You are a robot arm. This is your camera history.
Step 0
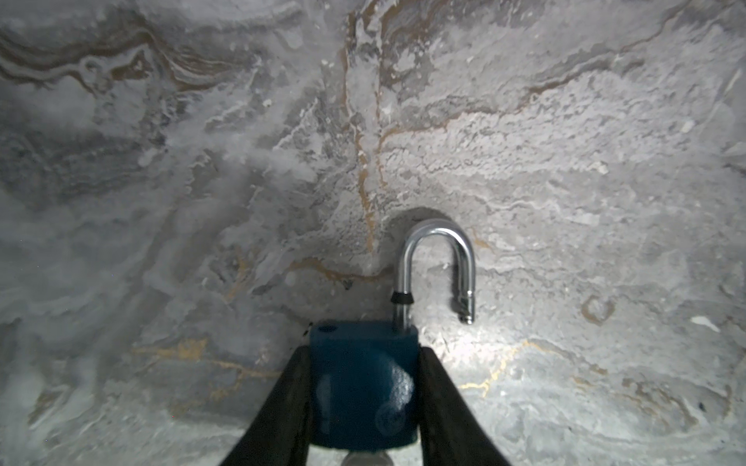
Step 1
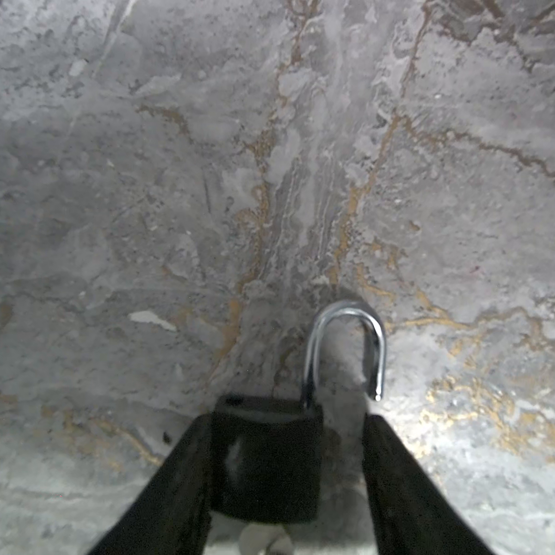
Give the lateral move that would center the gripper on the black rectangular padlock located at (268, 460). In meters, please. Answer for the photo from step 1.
left: 0.006 meters
